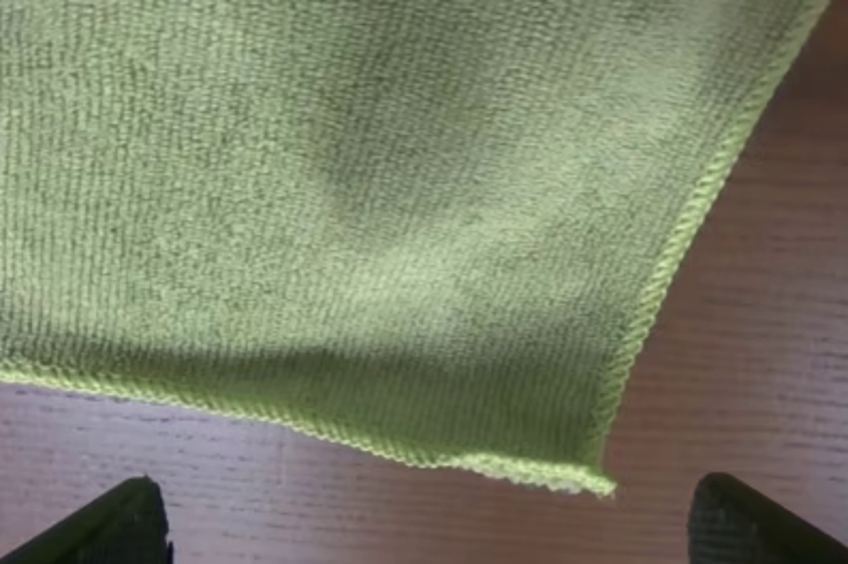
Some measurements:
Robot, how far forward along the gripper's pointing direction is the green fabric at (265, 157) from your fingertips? The along-axis distance from the fingertips to the green fabric at (265, 157) works out to 5.4cm.
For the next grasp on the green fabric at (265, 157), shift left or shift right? To reach the green fabric at (265, 157), the hand has to go left.
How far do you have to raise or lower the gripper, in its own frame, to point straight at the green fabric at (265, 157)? In the gripper's own frame, the vertical correction needed to align with the green fabric at (265, 157) is 3.8cm up.
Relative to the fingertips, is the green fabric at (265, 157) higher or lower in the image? The green fabric at (265, 157) is higher in the image.
